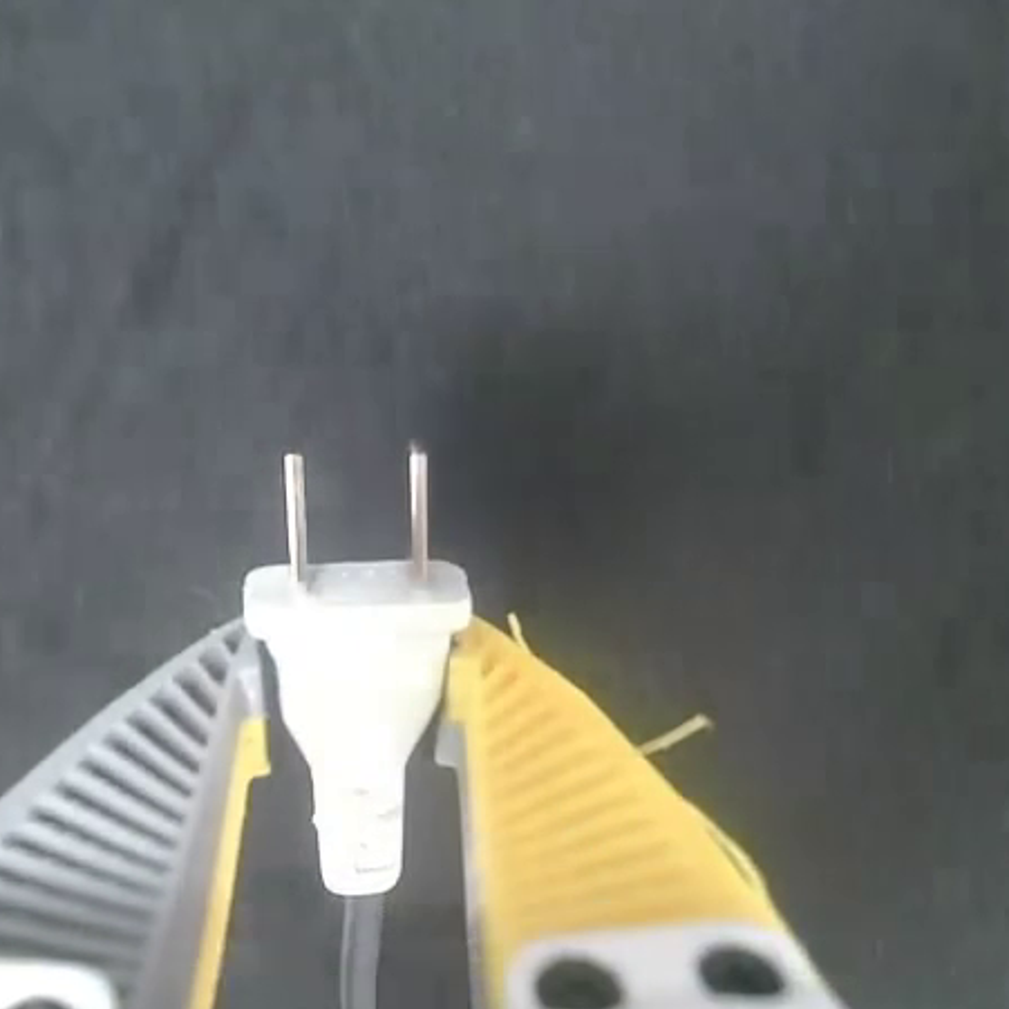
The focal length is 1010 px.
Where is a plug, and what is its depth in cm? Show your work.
Position in the image: (354, 634)
Edge pixels: (280, 690), (451, 638)
Span in pixels = sqrt((451 - 280)^2 + (690 - 638)^2) = 179 px
Physical span: about 2.1 cm
Depth = focal length * physical span / span in pixels = 1010 * 2.1 / 179 = 11.8 cm
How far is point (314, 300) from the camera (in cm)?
12.3
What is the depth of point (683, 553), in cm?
14.3
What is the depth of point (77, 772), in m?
0.095
